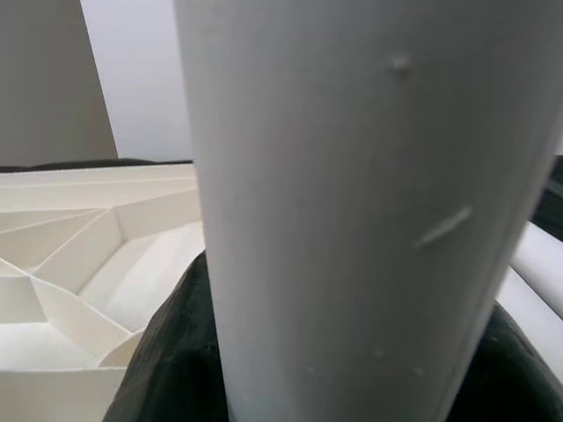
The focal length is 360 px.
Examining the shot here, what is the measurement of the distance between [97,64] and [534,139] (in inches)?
22.52

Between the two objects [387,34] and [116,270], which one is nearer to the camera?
[387,34]

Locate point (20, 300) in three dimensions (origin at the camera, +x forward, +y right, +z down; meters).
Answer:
(0.261, -0.191, 0.068)

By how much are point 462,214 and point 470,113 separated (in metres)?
0.014

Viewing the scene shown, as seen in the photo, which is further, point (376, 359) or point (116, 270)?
point (116, 270)

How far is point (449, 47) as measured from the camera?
4.2 cm

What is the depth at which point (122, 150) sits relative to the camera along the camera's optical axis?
0.541 m

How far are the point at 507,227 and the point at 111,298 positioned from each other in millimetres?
292

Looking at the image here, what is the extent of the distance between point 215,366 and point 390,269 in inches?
1.31

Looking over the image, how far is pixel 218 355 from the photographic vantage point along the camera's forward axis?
0.198 ft

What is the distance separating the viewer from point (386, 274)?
2.07 inches

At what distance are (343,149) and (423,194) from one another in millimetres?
13

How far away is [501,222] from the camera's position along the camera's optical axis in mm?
56

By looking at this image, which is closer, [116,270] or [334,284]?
[334,284]

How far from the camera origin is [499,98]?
45 millimetres

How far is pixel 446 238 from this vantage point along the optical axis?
2.02 inches

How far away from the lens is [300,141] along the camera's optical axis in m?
0.047

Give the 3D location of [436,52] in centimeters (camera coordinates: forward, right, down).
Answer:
(4.2, 1.8, -1.8)

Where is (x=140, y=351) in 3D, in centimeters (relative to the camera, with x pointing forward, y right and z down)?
(6.2, -2.5, 2.5)

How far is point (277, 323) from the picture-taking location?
5.7 cm
